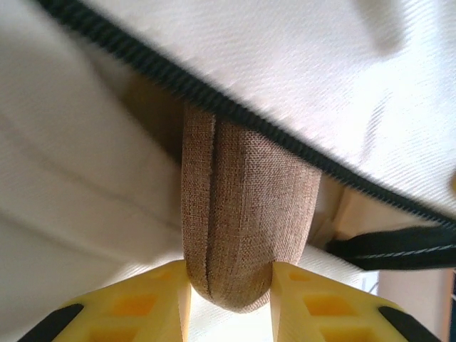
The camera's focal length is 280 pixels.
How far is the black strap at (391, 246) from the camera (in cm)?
11.5
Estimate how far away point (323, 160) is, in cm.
6.6
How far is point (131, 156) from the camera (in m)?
0.081
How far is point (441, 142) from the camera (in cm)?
7.5
